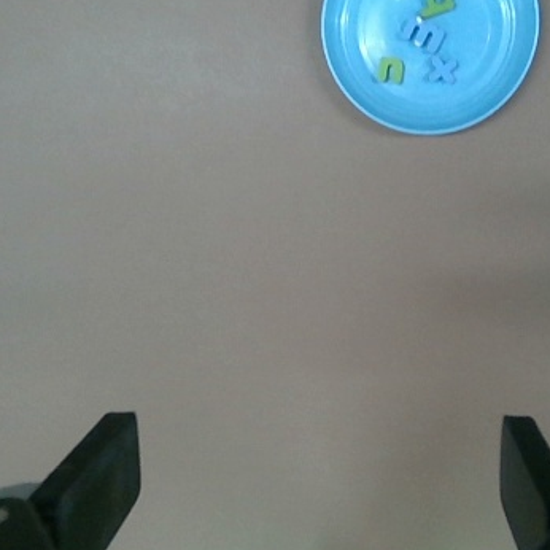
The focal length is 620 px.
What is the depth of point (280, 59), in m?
0.60
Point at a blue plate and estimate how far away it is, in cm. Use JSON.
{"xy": [433, 8], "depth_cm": 57.7}
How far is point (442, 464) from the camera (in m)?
0.66
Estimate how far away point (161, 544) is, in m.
0.69
